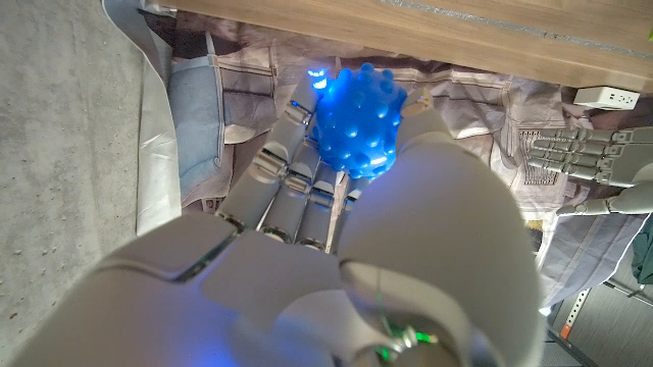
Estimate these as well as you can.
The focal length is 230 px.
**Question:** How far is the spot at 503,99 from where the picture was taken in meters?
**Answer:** Approx. 0.754 m

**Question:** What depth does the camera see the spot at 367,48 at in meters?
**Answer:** Approx. 0.657 m

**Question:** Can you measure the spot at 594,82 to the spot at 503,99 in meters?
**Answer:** Approx. 0.216 m

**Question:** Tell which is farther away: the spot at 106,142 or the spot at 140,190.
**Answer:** The spot at 140,190

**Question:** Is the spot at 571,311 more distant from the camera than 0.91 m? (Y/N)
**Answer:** Y

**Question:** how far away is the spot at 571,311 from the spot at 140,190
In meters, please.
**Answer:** Approx. 2.780 m

